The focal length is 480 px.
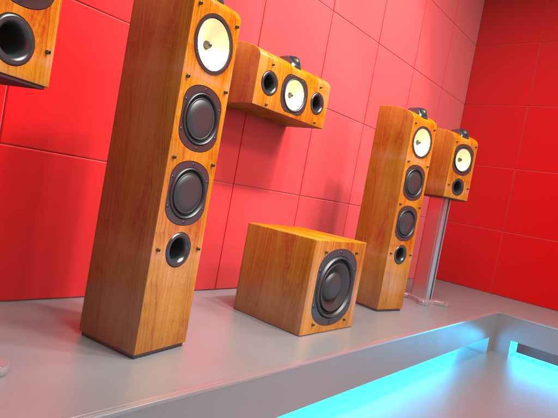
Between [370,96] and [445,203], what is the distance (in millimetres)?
792

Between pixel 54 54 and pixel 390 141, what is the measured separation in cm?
158

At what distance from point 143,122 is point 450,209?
131 inches

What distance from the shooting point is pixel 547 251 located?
3599mm

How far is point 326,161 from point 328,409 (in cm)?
140

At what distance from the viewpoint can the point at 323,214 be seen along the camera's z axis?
2810 mm

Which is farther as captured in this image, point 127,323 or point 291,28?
point 291,28

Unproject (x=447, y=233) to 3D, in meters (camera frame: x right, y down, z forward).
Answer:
(1.43, 0.21, 4.09)

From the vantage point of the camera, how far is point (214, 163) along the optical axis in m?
1.42

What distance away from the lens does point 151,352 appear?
135cm

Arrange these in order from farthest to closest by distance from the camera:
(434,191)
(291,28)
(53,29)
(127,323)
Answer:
(434,191), (291,28), (127,323), (53,29)

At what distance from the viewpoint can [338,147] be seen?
9.21ft

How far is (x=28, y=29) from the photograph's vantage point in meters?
0.98

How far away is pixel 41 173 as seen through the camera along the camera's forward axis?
1.58 metres

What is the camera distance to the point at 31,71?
101cm

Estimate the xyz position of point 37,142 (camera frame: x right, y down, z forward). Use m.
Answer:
(-0.78, -0.21, 1.55)

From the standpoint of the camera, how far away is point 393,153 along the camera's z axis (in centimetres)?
243

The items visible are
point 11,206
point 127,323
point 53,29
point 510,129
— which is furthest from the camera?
point 510,129

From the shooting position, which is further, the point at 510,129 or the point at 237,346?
the point at 510,129

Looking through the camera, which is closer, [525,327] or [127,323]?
[127,323]

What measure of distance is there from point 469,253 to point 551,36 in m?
1.79

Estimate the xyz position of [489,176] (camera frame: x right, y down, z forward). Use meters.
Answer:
(1.71, -0.26, 3.91)

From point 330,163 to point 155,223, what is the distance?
1661mm
